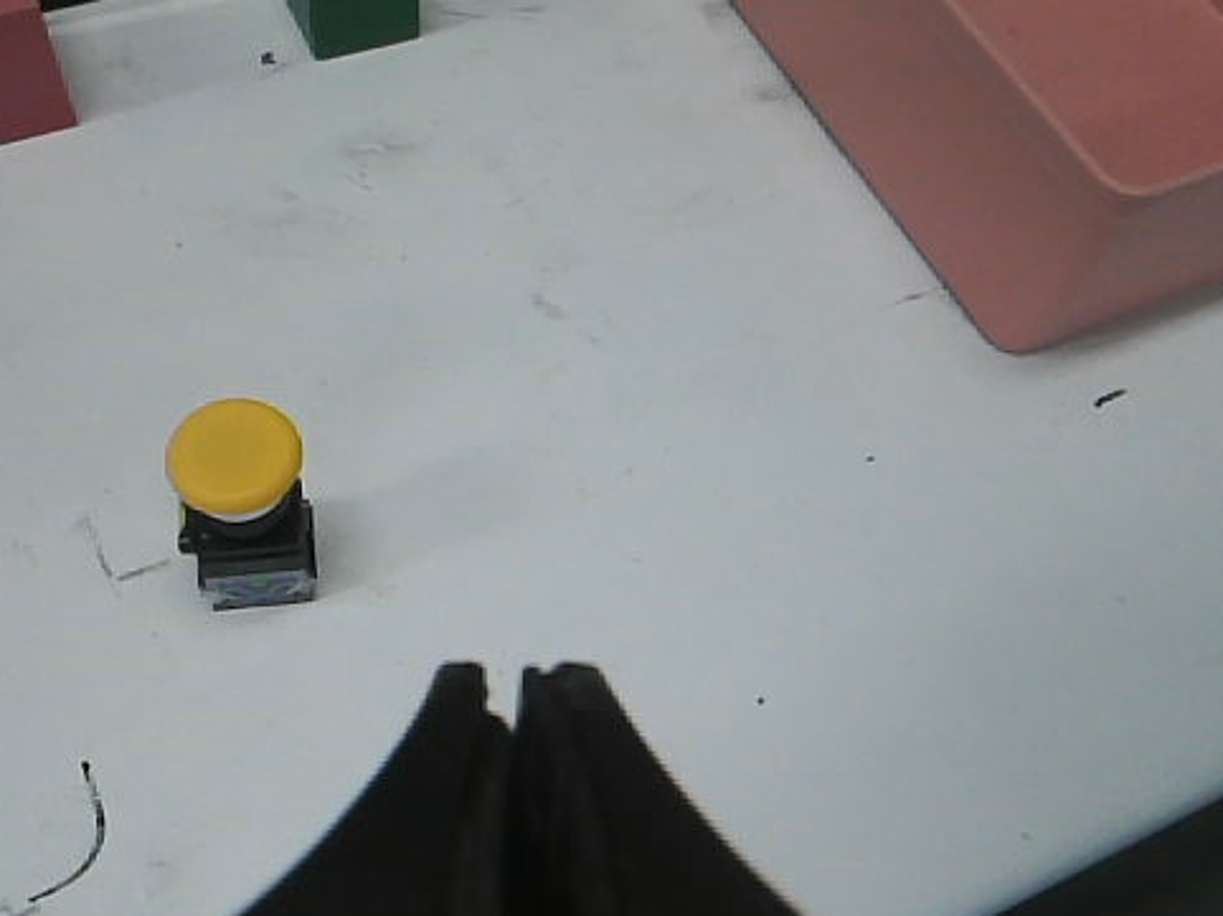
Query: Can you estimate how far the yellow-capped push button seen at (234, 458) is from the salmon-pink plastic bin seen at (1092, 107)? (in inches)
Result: 16.4in
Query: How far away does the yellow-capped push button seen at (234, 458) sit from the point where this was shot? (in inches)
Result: 13.7in
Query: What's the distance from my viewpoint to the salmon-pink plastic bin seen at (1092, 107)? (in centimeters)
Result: 55.2cm
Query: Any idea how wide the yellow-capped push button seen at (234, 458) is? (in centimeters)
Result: 3.7cm
